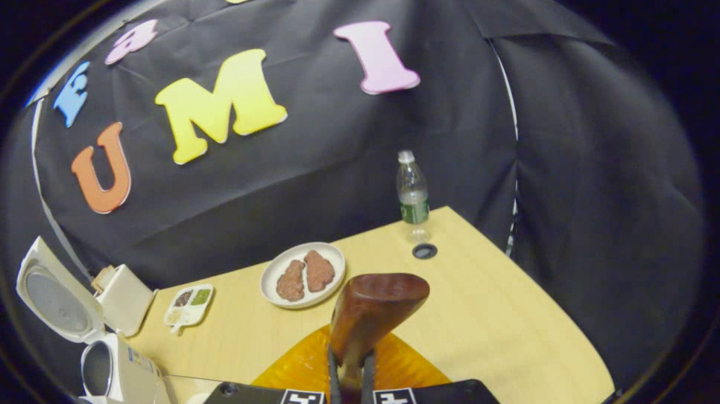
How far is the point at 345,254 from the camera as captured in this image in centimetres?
54.2

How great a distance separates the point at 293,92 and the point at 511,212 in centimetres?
90.5

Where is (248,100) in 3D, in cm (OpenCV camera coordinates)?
(-29.4, -32.9, 55.2)

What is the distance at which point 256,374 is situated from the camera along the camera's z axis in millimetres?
267

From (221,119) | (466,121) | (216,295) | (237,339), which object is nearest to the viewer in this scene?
(237,339)

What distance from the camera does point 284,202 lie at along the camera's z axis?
644mm

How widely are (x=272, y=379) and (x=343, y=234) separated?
651 mm

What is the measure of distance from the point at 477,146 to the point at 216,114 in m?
0.79

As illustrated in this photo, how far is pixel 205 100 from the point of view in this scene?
1.703ft

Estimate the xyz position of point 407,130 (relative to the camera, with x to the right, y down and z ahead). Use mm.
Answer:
(136, -235, 653)

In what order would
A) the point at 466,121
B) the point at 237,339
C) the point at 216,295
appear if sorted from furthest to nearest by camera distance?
the point at 466,121, the point at 216,295, the point at 237,339

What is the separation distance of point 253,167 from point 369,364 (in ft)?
2.05

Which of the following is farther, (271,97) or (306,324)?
(271,97)

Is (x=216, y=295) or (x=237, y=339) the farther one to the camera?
(x=216, y=295)

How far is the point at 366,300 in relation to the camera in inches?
2.79

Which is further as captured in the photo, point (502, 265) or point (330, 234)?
point (330, 234)

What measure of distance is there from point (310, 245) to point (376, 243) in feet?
0.54

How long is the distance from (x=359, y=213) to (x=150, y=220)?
67.8 cm

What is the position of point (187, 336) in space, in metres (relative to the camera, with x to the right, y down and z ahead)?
(-0.400, 0.337, 0.359)

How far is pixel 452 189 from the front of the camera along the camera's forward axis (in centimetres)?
73.8

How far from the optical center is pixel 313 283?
0.46m

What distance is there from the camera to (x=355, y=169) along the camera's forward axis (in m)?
0.66

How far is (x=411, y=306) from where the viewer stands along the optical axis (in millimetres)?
71
